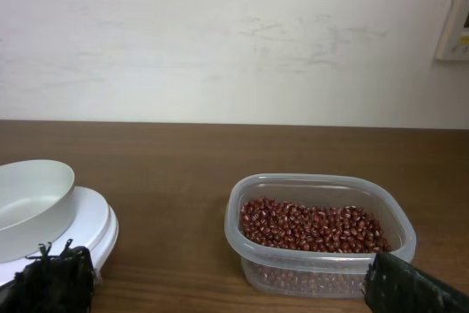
Query: Given the gripper's current pointing direction, how far ahead of the fingertips is the bowl @ (13, 211)?
Options: 15 inches | 7 inches
Result: 7 inches
Query: Checking alignment with the bowl @ (13, 211): does the arm go left or right?
Options: right | left
Result: left
